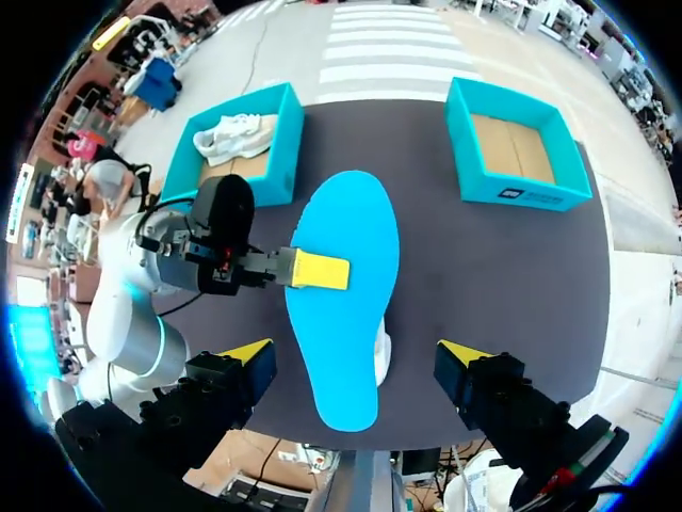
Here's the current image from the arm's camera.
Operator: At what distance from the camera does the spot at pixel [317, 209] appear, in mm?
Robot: 180
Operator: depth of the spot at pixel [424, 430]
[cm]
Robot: 43.4
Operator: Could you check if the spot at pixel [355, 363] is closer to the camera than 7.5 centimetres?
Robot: no
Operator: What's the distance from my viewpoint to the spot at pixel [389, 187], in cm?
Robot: 50.0
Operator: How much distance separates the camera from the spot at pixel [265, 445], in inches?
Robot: 46.0
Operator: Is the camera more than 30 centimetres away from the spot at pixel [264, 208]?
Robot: yes
